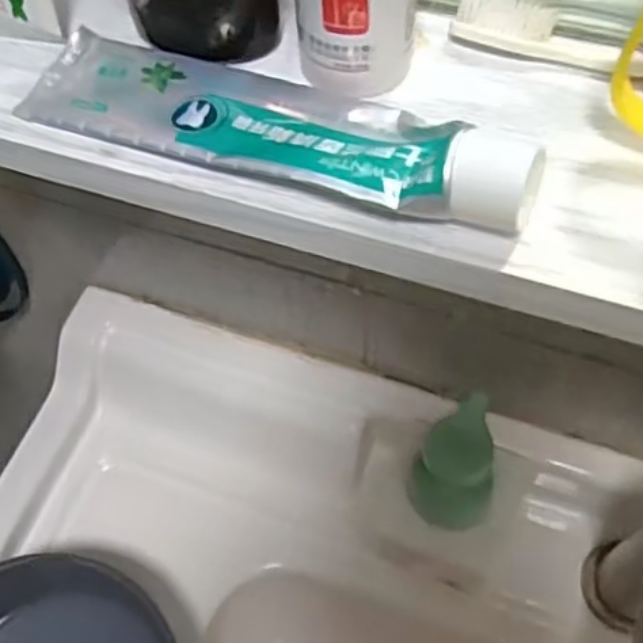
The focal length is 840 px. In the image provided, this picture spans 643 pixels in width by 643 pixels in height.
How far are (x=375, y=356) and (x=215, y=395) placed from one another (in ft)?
0.388

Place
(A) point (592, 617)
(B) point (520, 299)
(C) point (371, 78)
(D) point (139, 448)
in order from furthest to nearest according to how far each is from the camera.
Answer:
(D) point (139, 448), (A) point (592, 617), (C) point (371, 78), (B) point (520, 299)

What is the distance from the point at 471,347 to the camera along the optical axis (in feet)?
1.574

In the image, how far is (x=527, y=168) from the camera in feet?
0.720

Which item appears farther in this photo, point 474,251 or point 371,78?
point 371,78

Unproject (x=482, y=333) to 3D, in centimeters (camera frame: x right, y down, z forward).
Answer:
(8.9, 0.6, 47.0)

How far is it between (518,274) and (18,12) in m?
0.187

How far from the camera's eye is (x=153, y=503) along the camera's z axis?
0.572 meters

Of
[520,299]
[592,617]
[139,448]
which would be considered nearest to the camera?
[520,299]

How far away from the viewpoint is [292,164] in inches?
9.52

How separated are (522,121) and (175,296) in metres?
0.357

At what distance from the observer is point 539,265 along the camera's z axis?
0.235 m

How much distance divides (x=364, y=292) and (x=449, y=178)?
0.256 metres

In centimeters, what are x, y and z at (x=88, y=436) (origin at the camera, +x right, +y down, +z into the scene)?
(-16.3, 8.0, 58.6)

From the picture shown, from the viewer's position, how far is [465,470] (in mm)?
434

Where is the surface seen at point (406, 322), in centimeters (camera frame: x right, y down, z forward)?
(4.9, 0.0, 48.6)

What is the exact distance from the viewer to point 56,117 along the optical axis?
270mm

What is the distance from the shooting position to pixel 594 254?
235mm

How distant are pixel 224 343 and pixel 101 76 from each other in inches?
12.50

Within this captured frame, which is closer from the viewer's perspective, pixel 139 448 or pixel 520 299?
pixel 520 299

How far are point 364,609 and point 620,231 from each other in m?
0.383

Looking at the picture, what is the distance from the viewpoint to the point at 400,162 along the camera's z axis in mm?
236

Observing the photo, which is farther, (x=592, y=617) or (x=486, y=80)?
(x=592, y=617)
